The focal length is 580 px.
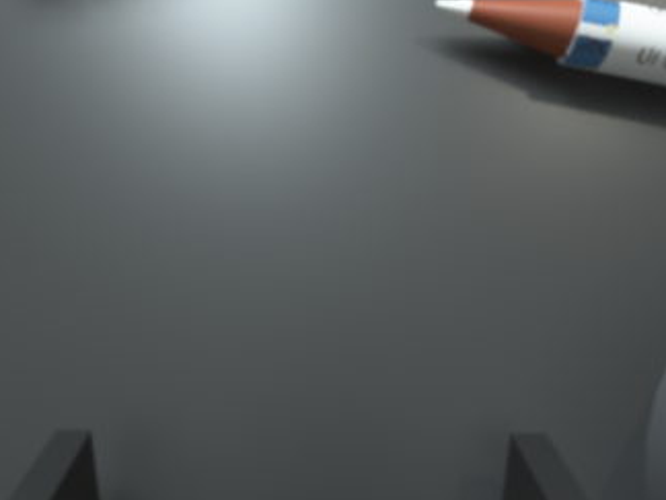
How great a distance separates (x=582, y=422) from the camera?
0.407ft

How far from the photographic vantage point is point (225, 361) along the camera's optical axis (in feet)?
0.419

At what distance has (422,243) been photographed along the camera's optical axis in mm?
133

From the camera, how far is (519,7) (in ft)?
0.434

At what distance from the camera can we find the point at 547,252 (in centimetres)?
13.2

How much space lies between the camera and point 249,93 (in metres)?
0.142

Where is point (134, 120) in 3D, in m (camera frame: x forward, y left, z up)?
(0.141, 0.050, 0.032)

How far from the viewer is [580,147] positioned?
137mm

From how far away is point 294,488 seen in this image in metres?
0.122

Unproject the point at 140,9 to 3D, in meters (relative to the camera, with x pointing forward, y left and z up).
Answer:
(0.147, 0.051, 0.063)

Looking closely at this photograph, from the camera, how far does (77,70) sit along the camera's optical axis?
144 mm
